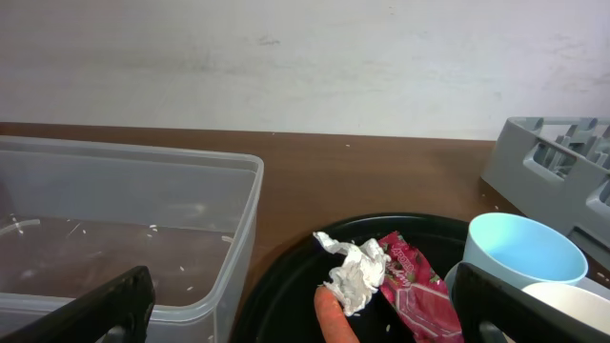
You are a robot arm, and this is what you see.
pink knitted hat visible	No.
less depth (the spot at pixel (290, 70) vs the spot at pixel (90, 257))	The spot at pixel (90, 257).
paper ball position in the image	(355, 276)
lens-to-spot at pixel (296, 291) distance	296 mm.
